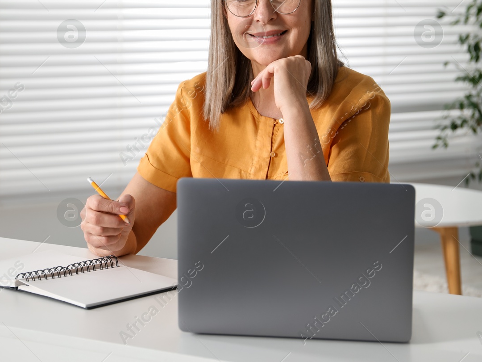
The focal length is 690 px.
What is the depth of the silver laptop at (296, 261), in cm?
97.6
